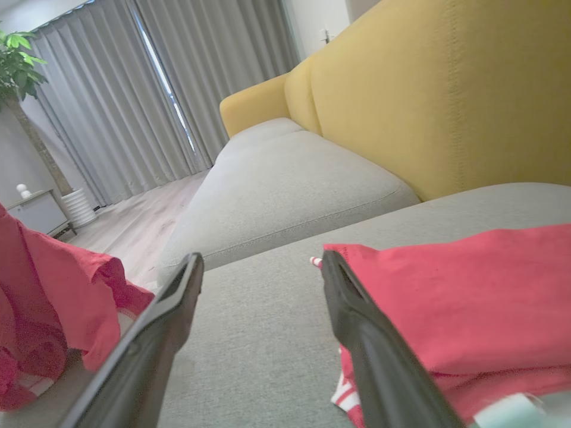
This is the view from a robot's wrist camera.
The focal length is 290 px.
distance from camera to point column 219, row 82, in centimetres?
330.4 centimetres.
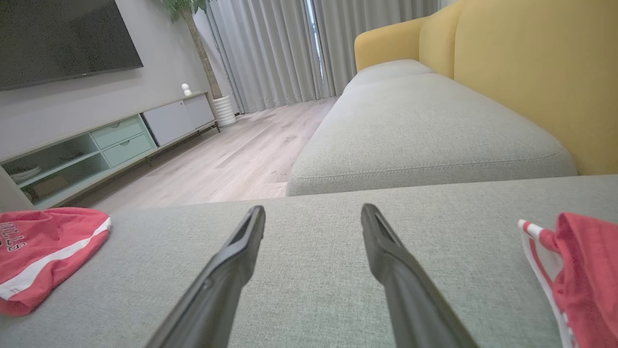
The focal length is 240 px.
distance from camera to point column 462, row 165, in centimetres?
42.3 centimetres.
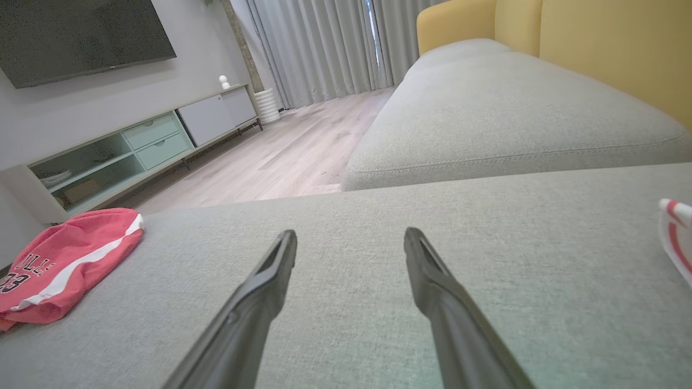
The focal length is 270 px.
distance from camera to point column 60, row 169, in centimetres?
152.4 centimetres.
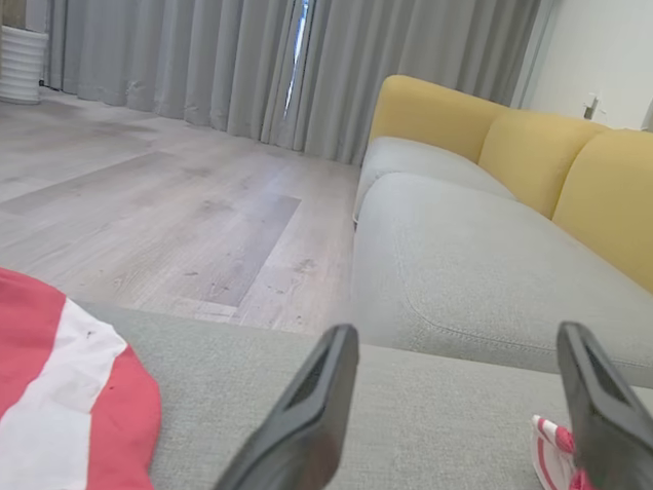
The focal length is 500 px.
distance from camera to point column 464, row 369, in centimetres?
39.7 centimetres.
